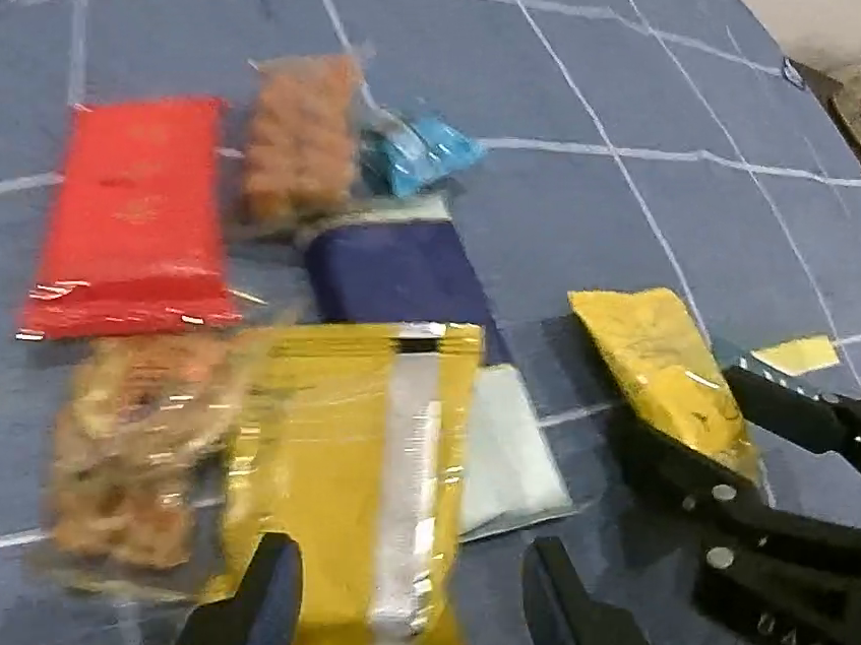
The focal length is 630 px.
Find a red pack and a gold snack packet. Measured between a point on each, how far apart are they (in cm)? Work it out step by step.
Red pack: at (135, 247), depth ≈ 16.6 cm
Gold snack packet: at (350, 435), depth ≈ 16.0 cm
Difference in the image plane ≈ 8.3 cm
Depth difference = 16.6 - 16.0 = 0.6 cm
Straight-line distance = √(difference in the image plane² + depth difference²) = √(8.3² + 0.6²) = 8.3 cm
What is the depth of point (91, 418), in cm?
14.9
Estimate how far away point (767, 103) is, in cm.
40.3
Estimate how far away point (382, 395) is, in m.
0.163
